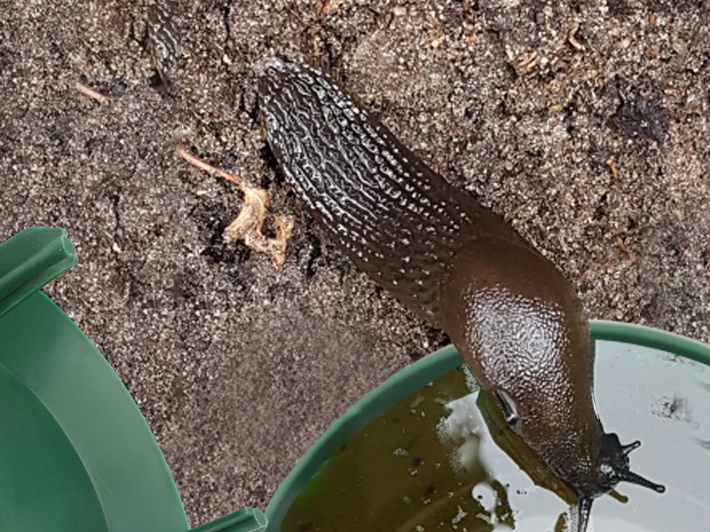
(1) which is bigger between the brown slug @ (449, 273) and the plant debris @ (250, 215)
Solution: brown slug
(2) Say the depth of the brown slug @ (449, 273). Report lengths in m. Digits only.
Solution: 0.224
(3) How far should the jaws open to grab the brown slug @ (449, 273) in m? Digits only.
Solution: 0.022
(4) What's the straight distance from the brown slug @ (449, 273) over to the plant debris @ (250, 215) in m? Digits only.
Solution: 0.041
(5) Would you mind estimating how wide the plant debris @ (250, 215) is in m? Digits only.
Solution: 0.011
